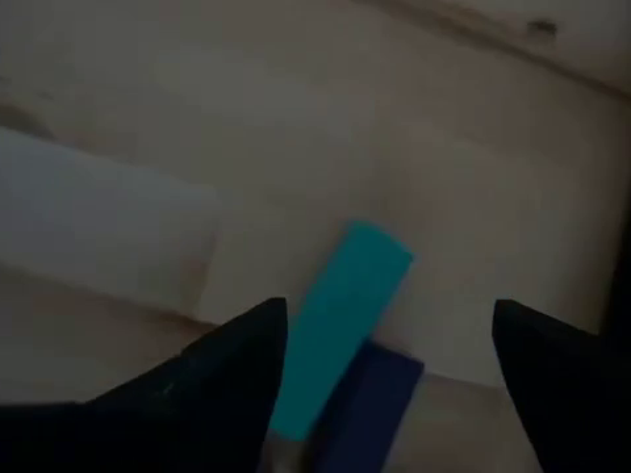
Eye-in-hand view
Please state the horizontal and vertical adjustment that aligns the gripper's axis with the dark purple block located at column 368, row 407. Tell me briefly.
Go 0.5 centimetres to the left and 5.4 centimetres down.
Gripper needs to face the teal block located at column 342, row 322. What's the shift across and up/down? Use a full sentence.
Lining the jaws up with the teal block located at column 342, row 322 requires a translation of 1.4 centimetres to the left and 2.2 centimetres down.
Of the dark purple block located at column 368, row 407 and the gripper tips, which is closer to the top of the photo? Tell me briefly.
The gripper tips are closer to the top edge than the dark purple block located at column 368, row 407.
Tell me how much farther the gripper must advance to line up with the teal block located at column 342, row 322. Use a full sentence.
The gripper's remaining advance to be level with the teal block located at column 342, row 322 is 3.0 centimetres.
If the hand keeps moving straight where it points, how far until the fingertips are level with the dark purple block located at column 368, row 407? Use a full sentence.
For the fingertips to be even with the dark purple block located at column 368, row 407, the arm must advance 2.4 centimetres.
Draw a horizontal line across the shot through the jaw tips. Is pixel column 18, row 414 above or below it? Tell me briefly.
Pixel column 18, row 414 appears below the jaw tips in the shot.
